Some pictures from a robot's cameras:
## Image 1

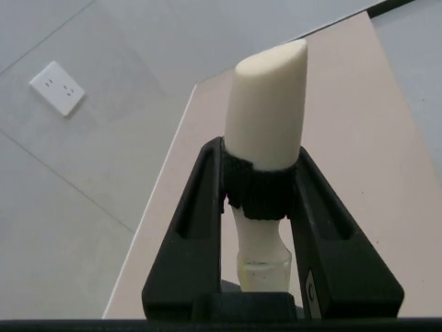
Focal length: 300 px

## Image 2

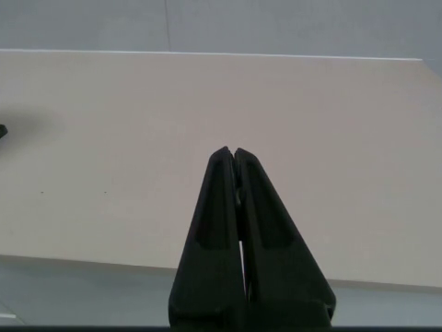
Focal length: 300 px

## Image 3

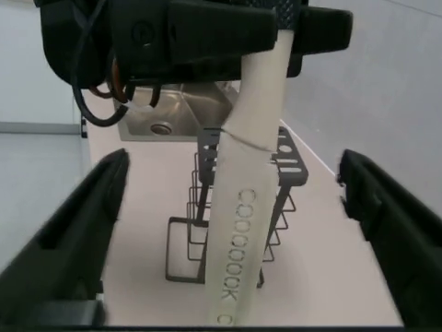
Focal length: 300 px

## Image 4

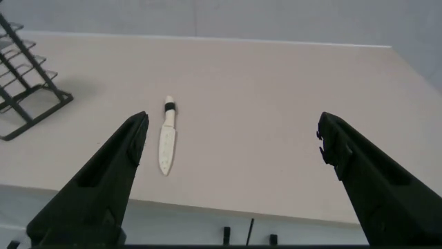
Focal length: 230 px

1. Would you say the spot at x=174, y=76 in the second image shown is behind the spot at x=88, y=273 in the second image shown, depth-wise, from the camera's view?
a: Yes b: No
a
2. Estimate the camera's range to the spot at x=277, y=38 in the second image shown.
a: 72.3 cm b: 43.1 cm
a
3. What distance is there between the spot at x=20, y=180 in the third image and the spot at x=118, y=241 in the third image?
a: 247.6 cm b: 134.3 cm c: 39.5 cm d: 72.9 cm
b
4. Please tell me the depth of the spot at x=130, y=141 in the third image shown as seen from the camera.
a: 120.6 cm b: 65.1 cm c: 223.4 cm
b
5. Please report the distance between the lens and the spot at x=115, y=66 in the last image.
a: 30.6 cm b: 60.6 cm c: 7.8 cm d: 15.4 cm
b
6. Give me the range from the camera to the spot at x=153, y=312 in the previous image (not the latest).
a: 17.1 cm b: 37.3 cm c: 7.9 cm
b
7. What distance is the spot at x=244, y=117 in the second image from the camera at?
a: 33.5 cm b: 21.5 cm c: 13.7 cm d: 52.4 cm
d
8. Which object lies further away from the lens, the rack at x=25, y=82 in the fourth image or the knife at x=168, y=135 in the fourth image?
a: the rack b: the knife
a
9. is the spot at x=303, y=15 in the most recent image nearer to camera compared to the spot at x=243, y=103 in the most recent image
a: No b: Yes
a
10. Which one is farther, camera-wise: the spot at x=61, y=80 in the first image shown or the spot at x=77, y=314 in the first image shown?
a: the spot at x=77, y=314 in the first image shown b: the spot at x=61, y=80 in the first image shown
b
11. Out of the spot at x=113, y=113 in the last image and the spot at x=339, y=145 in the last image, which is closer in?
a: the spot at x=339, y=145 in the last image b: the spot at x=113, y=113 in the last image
a
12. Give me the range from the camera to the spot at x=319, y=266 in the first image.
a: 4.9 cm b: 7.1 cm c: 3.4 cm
b
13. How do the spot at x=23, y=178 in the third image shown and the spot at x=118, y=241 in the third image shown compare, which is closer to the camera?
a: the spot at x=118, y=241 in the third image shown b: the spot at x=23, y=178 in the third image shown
a
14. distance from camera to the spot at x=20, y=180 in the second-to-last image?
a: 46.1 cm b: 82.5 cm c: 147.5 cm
c
